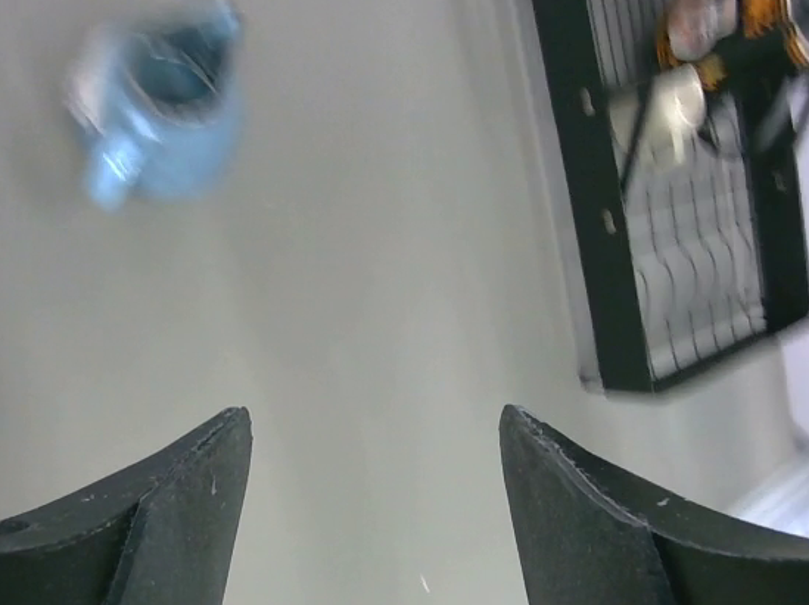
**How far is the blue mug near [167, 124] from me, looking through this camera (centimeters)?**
It's 27.8 cm away.

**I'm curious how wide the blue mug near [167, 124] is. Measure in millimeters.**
Around 71 mm across.

